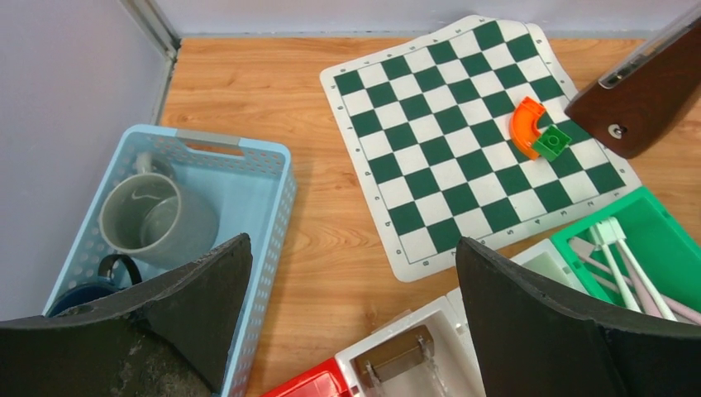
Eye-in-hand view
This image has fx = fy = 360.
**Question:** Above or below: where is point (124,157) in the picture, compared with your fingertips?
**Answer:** above

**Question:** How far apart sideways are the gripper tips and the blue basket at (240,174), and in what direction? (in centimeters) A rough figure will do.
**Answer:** left: 16cm

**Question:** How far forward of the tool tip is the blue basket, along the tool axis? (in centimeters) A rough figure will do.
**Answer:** 25cm

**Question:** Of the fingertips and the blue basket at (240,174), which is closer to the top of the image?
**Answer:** the blue basket at (240,174)

